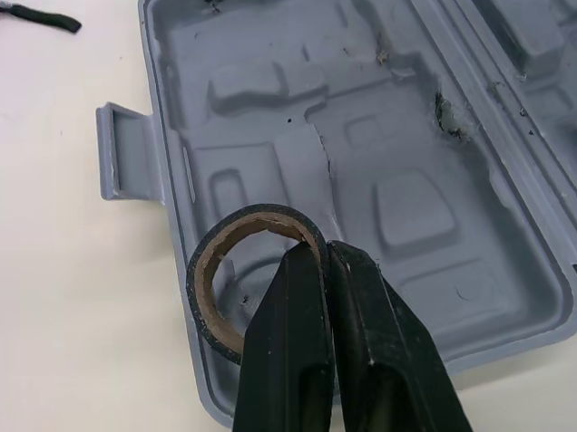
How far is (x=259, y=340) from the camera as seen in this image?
0.07m

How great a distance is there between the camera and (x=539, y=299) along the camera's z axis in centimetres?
10.9

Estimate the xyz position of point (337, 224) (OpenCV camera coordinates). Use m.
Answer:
(0.017, 0.003, 0.125)

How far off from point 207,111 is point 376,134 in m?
0.07

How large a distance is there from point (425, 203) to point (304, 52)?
8.9 cm

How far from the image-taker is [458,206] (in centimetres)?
12.7

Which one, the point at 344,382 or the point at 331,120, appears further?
the point at 331,120

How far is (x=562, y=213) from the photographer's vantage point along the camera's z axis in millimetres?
113

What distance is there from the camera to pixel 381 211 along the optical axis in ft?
0.43

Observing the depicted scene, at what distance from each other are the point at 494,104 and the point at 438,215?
0.05 meters

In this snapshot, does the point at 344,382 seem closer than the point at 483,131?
Yes

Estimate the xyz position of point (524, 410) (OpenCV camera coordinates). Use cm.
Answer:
(7.5, 6.2, 11.2)

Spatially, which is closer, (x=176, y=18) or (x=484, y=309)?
(x=484, y=309)

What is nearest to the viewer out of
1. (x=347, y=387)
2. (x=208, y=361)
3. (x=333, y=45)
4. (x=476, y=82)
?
(x=347, y=387)

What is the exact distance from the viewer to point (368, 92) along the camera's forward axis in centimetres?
15.0

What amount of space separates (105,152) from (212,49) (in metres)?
0.08

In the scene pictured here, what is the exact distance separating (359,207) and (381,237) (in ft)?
0.04

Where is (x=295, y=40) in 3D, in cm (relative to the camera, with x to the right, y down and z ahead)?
(0.3, -8.3, 16.7)

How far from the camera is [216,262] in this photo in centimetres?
9.7

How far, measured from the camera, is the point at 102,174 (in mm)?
123

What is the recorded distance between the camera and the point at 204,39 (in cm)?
17.7

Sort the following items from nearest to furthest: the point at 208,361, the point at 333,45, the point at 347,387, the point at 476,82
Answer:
1. the point at 347,387
2. the point at 208,361
3. the point at 476,82
4. the point at 333,45

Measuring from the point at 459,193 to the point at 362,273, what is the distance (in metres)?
0.07
